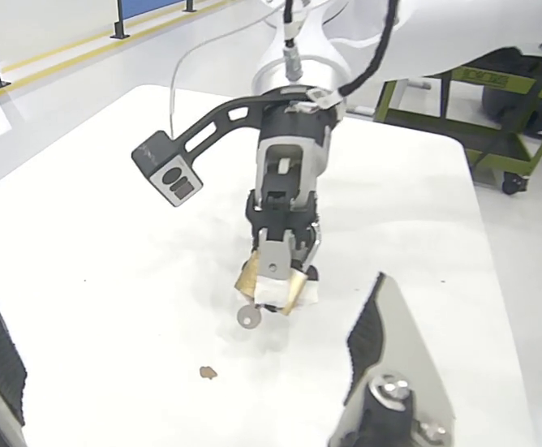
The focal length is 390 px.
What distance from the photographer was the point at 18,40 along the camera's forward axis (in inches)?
92.97

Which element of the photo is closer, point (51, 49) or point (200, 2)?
point (51, 49)

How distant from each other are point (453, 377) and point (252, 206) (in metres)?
0.217

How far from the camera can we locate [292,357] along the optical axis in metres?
0.321

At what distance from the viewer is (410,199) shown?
0.551m

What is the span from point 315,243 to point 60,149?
42.5 centimetres

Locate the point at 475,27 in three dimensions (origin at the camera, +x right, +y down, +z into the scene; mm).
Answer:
(155, -150, 338)

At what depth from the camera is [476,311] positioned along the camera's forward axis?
0.403 meters

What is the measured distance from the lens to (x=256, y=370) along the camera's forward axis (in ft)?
0.998

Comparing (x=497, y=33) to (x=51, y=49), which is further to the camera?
(x=51, y=49)

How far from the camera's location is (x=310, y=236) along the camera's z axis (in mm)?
293

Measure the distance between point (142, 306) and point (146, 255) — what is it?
2.74 inches

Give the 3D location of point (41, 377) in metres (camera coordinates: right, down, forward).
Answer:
(-0.172, 0.117, 0.258)

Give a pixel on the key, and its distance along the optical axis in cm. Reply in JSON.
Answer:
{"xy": [249, 315], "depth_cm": 28.4}

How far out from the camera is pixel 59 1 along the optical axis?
8.578 ft

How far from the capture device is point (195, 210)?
46.3 centimetres

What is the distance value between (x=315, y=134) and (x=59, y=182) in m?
0.346
